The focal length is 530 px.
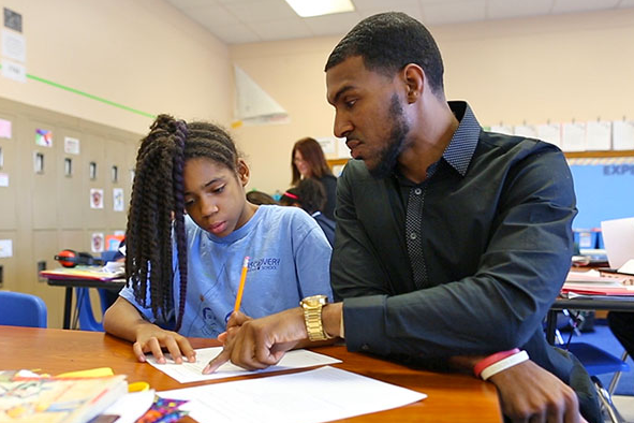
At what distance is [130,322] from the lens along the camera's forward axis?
106 cm

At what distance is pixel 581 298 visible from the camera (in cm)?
154

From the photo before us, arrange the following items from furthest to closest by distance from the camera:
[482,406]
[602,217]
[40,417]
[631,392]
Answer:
1. [602,217]
2. [631,392]
3. [482,406]
4. [40,417]

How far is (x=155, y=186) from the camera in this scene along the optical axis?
114 cm

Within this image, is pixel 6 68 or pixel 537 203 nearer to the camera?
pixel 537 203

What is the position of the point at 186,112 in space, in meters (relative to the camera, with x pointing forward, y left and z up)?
(4.86, 1.20, 0.91)

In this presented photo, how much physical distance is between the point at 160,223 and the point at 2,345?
0.37 m

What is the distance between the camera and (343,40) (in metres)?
0.99

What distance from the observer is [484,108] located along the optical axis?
4918 mm

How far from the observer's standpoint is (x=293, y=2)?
14.9 feet

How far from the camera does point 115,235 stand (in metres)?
3.92

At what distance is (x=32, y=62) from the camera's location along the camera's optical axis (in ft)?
10.4

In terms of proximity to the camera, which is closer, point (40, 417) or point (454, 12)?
point (40, 417)

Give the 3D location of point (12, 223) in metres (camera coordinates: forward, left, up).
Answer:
(3.05, 1.75, -0.07)

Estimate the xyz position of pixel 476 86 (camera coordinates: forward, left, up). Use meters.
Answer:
(4.94, -1.48, 1.16)

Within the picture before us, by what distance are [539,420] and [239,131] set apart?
16.8ft

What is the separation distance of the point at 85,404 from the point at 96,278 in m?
1.84

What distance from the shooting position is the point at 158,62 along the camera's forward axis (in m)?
4.43

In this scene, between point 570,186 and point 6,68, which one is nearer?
point 570,186

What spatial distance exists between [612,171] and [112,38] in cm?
427

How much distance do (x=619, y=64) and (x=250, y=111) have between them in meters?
3.48

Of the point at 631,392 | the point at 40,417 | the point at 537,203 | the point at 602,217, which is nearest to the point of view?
the point at 40,417

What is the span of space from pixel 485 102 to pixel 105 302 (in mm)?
3719
